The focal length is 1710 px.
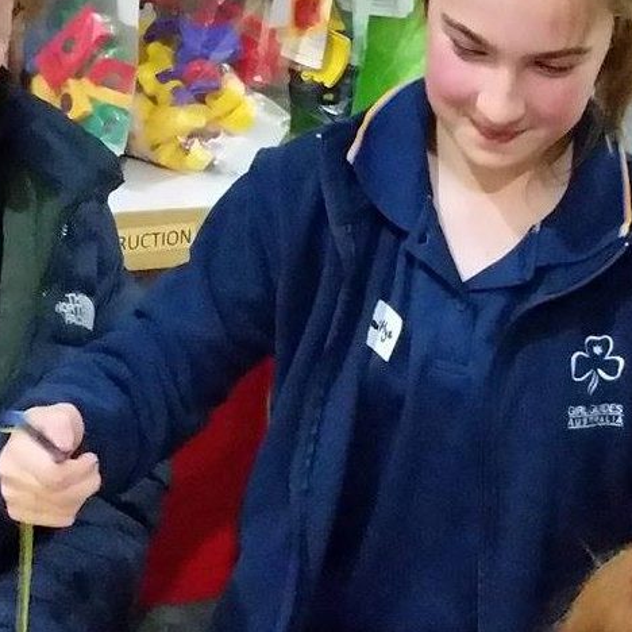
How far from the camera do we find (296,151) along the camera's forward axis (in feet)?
4.23

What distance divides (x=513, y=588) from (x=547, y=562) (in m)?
0.04

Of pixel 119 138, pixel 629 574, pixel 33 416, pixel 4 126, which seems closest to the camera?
pixel 629 574

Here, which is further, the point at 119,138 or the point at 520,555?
the point at 119,138

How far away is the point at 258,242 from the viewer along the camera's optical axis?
4.18 feet

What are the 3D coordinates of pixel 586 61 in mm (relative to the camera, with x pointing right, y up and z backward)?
(187, 175, -1212)

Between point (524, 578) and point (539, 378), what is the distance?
148 millimetres

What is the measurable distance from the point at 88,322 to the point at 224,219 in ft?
0.47

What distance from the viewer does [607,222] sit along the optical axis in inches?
48.9

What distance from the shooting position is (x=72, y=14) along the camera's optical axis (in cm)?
169

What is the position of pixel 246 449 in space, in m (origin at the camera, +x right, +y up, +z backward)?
(-0.08, -0.15, -1.89)

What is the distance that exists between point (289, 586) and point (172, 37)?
0.75m

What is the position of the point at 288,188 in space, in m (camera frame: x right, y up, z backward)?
(-0.02, 0.09, -1.27)

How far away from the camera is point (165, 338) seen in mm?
1259

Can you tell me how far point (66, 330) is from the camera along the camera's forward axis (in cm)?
133

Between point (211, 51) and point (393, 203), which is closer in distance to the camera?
point (393, 203)

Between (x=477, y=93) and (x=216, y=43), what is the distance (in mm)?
649

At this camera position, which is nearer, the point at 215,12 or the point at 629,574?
the point at 629,574

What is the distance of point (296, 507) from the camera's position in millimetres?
1255

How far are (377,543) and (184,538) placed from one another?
696 mm

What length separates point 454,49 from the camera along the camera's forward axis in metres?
1.21

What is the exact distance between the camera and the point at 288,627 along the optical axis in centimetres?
125

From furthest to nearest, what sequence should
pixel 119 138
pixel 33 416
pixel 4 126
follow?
pixel 119 138, pixel 4 126, pixel 33 416
